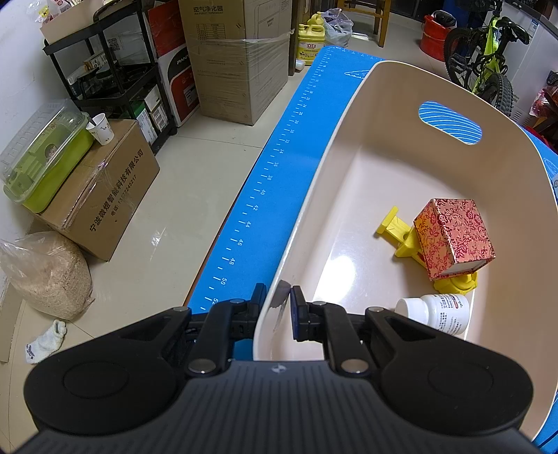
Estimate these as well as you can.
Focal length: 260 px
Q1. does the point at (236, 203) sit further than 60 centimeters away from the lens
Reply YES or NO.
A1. NO

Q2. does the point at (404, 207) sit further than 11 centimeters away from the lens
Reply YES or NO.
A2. YES

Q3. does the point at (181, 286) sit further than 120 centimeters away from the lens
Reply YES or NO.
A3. NO

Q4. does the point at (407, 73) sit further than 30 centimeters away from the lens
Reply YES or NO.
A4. NO

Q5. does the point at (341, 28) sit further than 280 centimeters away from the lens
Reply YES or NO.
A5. NO

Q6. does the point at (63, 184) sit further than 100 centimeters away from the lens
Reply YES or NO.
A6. NO

